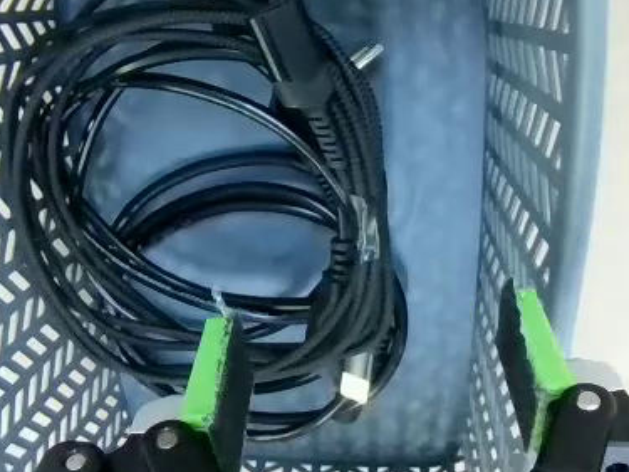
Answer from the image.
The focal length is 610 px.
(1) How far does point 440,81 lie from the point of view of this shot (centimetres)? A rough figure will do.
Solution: Close to 26 centimetres.
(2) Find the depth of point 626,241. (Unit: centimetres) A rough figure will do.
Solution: About 28 centimetres.
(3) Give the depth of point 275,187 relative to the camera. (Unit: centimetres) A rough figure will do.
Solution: Roughly 28 centimetres from the viewpoint.
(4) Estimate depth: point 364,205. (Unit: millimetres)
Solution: 221 millimetres.
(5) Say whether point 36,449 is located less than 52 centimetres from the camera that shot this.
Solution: Yep.
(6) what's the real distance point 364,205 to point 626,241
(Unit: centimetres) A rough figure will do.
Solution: Somewhere around 15 centimetres.
